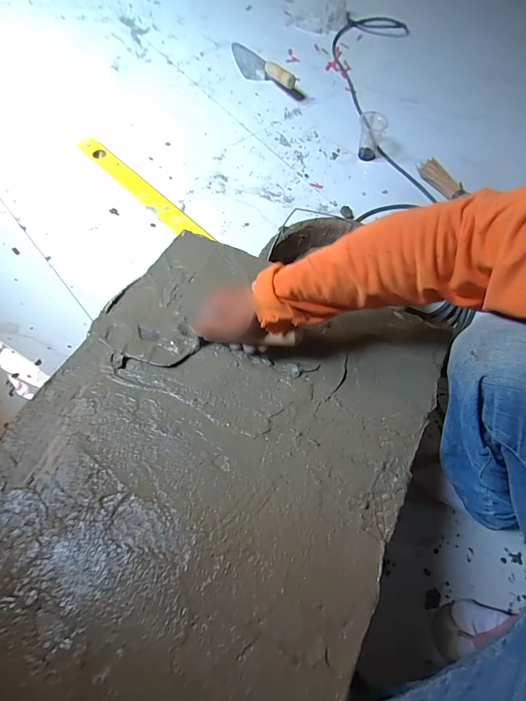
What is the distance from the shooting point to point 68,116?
1079 millimetres

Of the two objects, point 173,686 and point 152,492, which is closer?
point 173,686

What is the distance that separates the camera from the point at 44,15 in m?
1.349

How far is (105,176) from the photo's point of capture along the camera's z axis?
0.953 meters

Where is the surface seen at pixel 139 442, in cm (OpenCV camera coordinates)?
(-15.1, 11.6, 47.5)

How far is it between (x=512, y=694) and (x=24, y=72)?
174.7 centimetres

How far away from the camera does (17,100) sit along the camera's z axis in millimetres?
1131

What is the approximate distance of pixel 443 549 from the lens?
586 mm

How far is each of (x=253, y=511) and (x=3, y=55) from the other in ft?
5.227

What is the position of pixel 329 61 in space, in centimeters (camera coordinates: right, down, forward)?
(22.9, -96.3, 119.9)

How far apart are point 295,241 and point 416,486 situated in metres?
0.488

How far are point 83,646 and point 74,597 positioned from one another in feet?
0.149

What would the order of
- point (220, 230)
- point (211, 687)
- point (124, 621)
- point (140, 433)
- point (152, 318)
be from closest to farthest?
point (211, 687), point (124, 621), point (140, 433), point (152, 318), point (220, 230)

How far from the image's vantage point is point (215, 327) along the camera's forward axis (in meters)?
0.461

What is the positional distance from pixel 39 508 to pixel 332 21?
169.6 centimetres

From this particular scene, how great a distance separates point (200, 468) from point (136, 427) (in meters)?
0.103

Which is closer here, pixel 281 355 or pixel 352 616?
pixel 352 616

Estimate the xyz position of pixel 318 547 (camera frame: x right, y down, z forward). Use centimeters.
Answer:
(6.5, 22.2, 39.9)

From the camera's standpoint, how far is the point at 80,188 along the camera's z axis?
95.3 centimetres

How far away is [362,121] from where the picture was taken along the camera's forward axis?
36.44 inches

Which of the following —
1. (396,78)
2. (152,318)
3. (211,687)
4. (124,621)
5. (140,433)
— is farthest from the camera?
(396,78)

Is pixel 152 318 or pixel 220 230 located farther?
pixel 220 230

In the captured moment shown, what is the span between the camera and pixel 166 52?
4.014ft
